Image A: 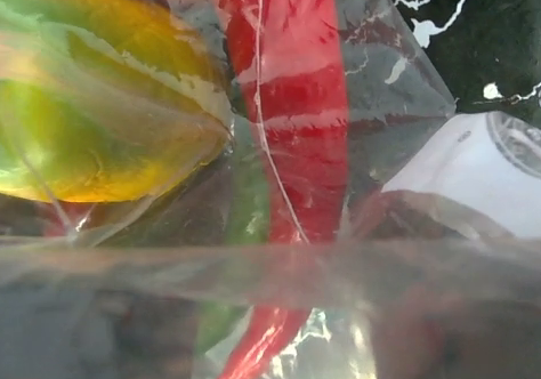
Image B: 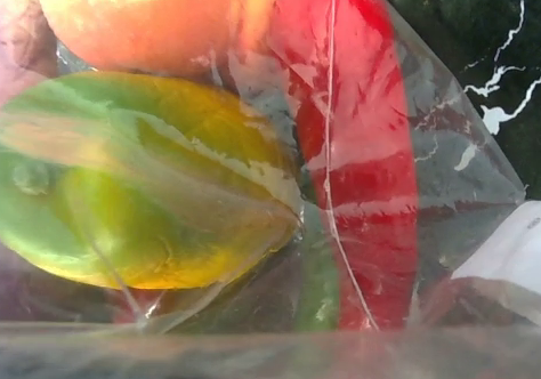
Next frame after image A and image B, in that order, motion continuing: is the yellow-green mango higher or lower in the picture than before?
Lower

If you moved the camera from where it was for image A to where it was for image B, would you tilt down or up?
Up

